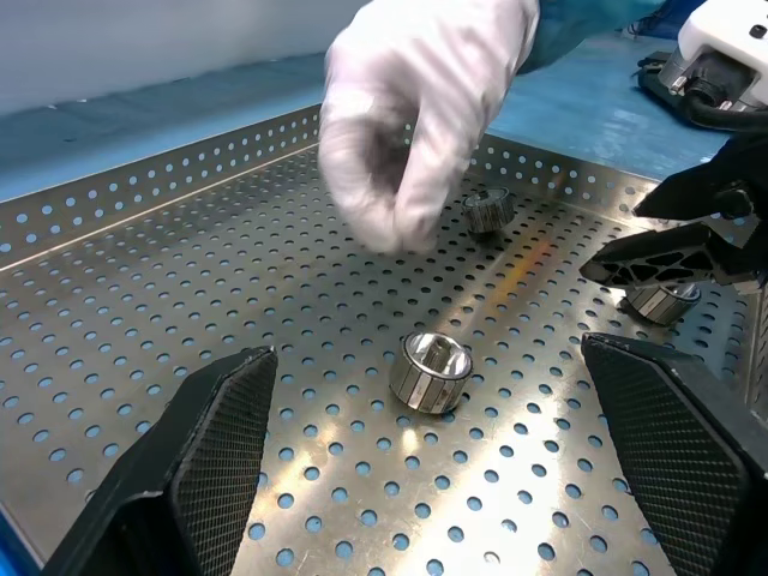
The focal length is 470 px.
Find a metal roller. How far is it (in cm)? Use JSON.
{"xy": [430, 372], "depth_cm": 21.3}
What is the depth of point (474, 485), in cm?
18.9
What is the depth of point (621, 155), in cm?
50.0
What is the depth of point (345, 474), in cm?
18.9
